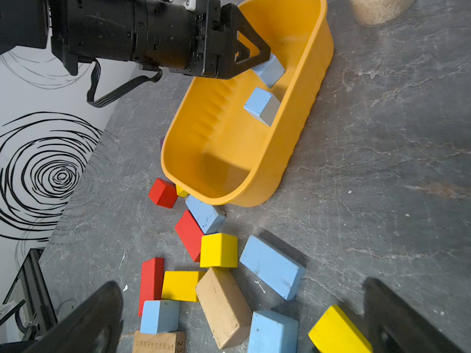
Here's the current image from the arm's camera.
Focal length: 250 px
Operator: Would a hand coming straight in from the right edge of the frame pass the blue block at <272, 266>'s horizontal position before reaching the blue cube at <161, 312>'s?
1: no
2: yes
Robot: 2
Operator: In an image editor, if I drag the gripper horizontally until it overlaps the blue cube at <161, 312>, which direction, left or right, do I drag?
1: left
2: right
Robot: 1
